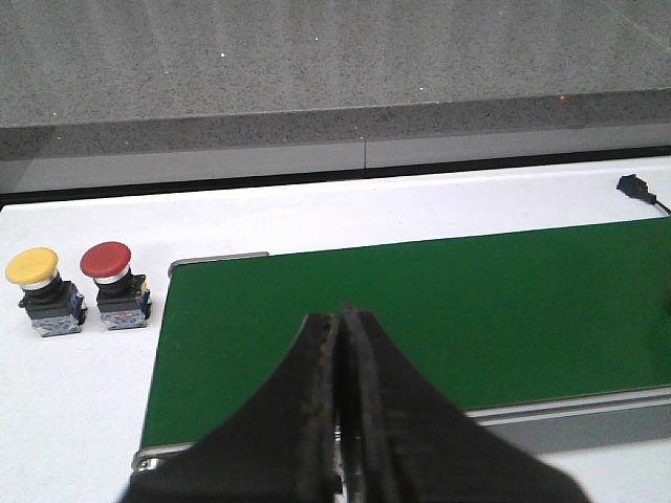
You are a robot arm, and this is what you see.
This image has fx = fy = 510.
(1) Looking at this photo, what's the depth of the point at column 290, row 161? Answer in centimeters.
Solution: 59 cm
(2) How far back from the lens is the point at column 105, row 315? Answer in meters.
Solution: 0.44 m
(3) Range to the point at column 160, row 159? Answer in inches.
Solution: 23 in
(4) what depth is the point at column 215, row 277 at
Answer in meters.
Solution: 0.40 m
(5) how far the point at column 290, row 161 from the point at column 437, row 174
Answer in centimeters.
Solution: 17 cm
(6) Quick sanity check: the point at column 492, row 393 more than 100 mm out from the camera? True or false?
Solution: True
